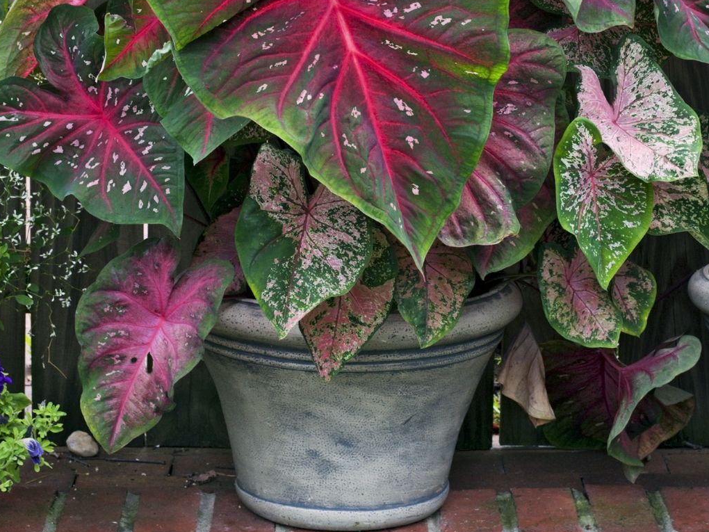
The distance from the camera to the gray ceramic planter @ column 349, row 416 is 1.59 m.
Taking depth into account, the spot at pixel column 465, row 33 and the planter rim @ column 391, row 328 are 0.33 m apart.
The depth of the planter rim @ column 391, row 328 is 1.57 m.
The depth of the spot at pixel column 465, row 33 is 1.39 m.
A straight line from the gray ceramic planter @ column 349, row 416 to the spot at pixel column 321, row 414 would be 0.03 m long.
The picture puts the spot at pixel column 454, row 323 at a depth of 1.54 m.
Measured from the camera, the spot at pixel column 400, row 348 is 1.58 m away.
